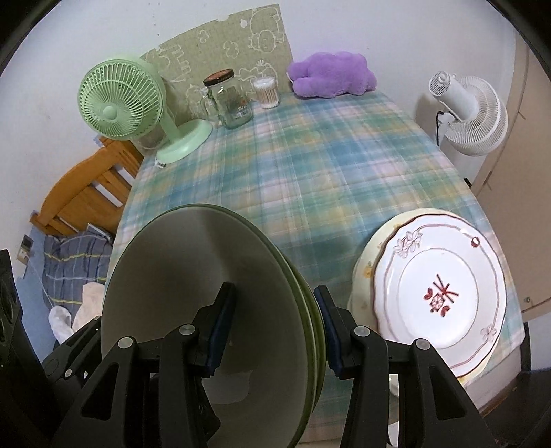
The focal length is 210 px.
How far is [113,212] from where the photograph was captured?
2.509 ft

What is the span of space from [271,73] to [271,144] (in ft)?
0.88

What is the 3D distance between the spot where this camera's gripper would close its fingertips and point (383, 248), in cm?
12.6

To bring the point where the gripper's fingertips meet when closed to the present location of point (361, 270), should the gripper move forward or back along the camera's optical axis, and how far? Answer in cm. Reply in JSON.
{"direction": "forward", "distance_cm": 6.6}

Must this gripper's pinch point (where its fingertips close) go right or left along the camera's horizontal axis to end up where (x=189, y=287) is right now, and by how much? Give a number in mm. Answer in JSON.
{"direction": "left", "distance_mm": 54}

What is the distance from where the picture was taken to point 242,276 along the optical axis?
0.351 ft

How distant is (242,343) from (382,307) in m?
0.13

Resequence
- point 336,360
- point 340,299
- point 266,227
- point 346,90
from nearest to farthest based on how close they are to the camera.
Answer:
1. point 336,360
2. point 340,299
3. point 266,227
4. point 346,90

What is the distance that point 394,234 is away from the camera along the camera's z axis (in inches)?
7.56

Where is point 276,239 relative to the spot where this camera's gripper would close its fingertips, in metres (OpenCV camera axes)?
(0.002, -0.031, 0.156)

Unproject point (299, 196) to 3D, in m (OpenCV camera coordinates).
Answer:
(0.038, -0.059, 0.310)

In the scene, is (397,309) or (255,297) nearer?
(255,297)

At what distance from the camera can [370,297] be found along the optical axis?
179 millimetres

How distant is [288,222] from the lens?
29.2 cm

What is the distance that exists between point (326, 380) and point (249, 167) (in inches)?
13.71

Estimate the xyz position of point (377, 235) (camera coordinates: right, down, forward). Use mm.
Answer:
(111, -1, 208)

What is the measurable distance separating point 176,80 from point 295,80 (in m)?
0.32

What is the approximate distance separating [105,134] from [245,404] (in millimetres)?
534

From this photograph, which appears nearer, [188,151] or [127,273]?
[127,273]

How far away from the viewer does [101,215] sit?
2.473 ft

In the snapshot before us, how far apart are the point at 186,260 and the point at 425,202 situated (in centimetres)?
31.3

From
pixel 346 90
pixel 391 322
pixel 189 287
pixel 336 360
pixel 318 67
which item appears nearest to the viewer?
pixel 336 360

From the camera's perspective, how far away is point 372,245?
20.4 cm

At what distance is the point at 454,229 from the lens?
0.577 ft

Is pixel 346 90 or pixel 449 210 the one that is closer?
pixel 449 210

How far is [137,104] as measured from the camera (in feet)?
0.92

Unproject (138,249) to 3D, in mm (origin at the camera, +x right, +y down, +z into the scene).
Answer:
(-83, 8, 111)
